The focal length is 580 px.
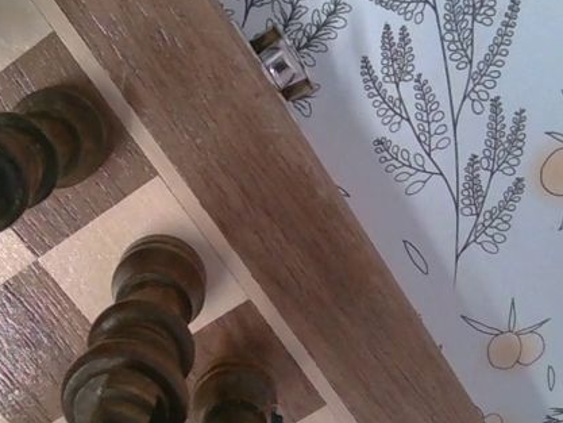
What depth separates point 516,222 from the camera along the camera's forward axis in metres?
0.144

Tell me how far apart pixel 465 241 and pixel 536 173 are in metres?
0.022

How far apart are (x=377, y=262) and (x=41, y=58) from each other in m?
0.074

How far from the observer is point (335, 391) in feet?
0.406

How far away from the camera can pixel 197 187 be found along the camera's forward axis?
110 millimetres

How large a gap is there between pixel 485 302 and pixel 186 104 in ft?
0.300

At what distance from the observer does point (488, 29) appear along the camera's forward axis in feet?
0.433

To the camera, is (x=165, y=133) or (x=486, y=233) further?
(x=486, y=233)

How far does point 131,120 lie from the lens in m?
0.105

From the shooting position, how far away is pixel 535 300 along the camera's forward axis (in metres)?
0.151

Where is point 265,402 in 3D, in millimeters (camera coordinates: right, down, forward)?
(-3, 37, 110)

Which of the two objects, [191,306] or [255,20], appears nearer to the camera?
[191,306]

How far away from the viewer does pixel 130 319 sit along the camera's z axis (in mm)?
80

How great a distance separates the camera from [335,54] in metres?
0.130

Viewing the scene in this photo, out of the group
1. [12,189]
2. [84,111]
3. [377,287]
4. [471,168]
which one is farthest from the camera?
[471,168]

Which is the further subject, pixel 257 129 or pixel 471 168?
pixel 471 168

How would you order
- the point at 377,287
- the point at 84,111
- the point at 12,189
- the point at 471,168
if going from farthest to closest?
the point at 471,168 → the point at 377,287 → the point at 84,111 → the point at 12,189

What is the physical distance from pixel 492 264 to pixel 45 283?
0.105m

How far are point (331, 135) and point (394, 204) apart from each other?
2.3cm

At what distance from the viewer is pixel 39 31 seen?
10.0 centimetres

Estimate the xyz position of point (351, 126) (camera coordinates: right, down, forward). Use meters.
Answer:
(0.016, -0.019, 0.135)

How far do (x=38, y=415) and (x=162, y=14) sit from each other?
0.086 metres

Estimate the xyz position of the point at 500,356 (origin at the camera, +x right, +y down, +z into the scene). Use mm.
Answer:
(57, 38, 154)
